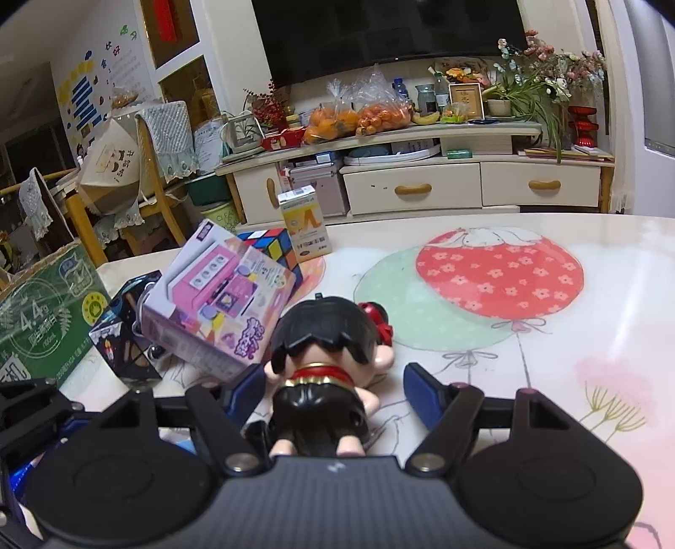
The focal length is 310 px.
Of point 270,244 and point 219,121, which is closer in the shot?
point 270,244

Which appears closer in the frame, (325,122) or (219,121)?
(325,122)

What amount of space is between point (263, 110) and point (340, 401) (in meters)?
1.434

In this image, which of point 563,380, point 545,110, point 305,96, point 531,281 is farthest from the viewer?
point 305,96

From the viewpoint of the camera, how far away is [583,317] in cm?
14.8

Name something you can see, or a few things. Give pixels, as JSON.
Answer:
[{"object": "green carton", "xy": [47, 313]}]

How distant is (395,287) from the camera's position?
218mm

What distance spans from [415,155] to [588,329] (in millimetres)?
987

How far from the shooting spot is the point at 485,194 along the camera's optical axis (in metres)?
0.965

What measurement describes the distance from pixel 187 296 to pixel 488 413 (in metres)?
0.139

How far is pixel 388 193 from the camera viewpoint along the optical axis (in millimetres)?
1068

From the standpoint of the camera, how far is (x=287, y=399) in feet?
0.315

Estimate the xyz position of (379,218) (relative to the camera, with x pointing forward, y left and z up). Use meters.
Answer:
(1.134, -0.158, 0.287)

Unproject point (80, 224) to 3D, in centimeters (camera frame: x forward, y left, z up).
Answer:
(110.1, 121.6, 33.7)

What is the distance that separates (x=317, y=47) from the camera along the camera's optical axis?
0.996 metres

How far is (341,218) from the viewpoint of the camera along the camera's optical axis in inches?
46.39

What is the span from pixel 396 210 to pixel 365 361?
1.056m

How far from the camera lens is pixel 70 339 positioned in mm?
219
